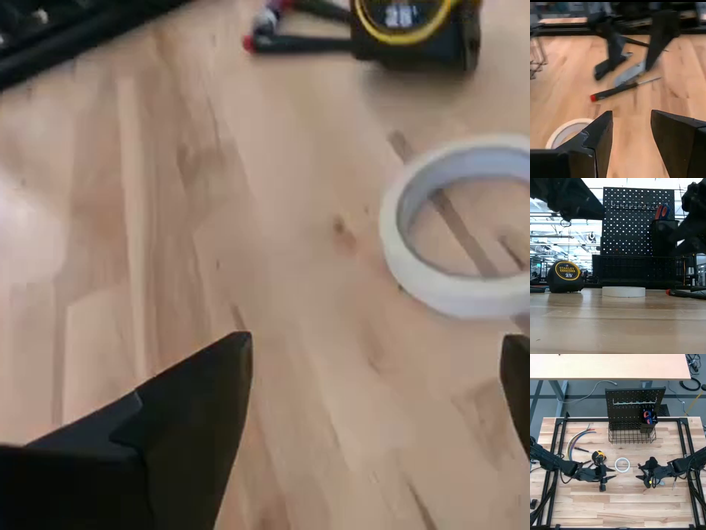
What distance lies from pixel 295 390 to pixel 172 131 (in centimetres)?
24.6

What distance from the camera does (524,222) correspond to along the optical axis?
0.22m

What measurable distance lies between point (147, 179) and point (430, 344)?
241 millimetres

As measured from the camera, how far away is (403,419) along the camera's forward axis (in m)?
0.19

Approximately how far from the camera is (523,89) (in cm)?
26.9

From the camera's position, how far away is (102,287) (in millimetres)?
309

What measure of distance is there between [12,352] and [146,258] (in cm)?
9.5

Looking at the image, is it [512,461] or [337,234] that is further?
[337,234]

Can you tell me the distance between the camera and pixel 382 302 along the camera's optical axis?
0.740 ft

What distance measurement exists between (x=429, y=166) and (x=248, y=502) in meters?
0.18

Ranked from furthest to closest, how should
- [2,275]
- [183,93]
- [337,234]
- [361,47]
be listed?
1. [183,93]
2. [2,275]
3. [361,47]
4. [337,234]

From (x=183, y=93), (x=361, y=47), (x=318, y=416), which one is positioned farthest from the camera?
(x=183, y=93)

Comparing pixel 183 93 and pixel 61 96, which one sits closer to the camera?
pixel 183 93

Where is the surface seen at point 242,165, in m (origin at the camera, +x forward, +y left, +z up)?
(0.328, 0.014, 0.067)

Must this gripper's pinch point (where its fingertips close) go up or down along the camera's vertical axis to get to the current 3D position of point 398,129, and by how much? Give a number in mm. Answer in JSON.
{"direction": "up", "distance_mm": 104}

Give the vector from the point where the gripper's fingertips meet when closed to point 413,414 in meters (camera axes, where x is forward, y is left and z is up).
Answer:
(0.084, -0.035, -0.043)

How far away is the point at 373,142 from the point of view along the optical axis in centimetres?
29.2

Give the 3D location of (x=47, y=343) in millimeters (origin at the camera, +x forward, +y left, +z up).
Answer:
(299, 125, -46)

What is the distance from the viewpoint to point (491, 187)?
9.37 inches

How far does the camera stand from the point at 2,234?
0.39 meters

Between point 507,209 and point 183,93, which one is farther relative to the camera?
point 183,93

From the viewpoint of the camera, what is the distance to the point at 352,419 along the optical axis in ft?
0.65

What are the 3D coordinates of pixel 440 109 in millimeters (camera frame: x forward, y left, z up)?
(286, -110, 98)

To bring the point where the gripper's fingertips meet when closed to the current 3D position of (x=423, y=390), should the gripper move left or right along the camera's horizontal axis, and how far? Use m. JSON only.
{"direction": "right", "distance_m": 0.040}

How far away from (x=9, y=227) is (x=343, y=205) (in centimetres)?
26.3

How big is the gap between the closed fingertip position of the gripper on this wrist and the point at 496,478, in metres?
0.10
